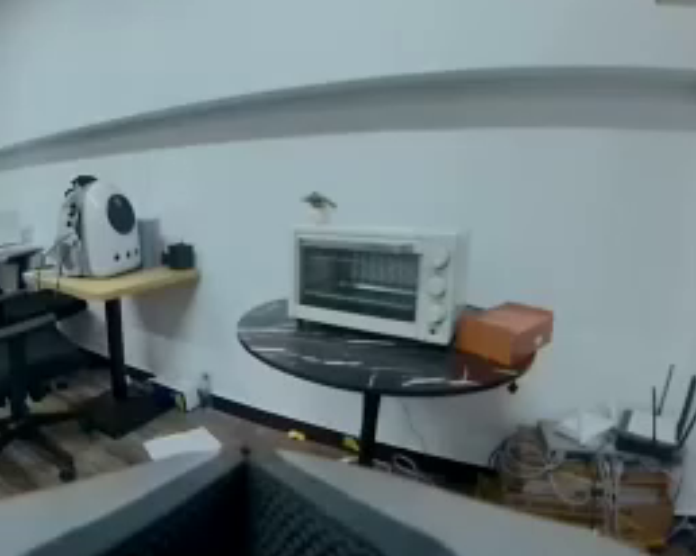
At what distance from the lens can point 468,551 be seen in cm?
7.1

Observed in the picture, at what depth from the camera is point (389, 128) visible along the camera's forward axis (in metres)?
1.46

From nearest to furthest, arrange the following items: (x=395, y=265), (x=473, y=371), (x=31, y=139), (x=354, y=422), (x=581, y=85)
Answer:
(x=473, y=371) < (x=395, y=265) < (x=581, y=85) < (x=354, y=422) < (x=31, y=139)

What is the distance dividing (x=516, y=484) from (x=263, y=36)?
1.79 metres

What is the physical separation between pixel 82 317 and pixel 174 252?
1086mm

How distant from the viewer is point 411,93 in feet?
4.63

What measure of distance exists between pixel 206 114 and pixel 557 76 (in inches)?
56.71

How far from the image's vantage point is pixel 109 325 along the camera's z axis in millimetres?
1701

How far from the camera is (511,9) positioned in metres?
1.12

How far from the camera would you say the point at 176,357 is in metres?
2.00

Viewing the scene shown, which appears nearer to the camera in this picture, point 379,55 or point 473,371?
point 473,371

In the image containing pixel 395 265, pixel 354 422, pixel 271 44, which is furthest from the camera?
pixel 354 422

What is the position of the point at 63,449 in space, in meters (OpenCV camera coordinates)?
(-1.178, 0.769, 1.408)

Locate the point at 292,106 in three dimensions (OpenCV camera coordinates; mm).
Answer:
(-210, -705, 1574)

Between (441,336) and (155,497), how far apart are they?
89.9cm

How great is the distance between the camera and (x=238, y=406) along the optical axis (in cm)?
189.1

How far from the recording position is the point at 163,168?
1849 mm

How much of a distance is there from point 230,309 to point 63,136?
1.56m

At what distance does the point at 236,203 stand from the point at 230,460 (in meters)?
1.73

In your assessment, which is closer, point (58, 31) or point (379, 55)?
point (379, 55)

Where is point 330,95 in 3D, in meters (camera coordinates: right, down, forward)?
(-0.051, -0.715, 1.515)

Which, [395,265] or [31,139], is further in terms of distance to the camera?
[31,139]

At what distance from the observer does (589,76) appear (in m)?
1.17
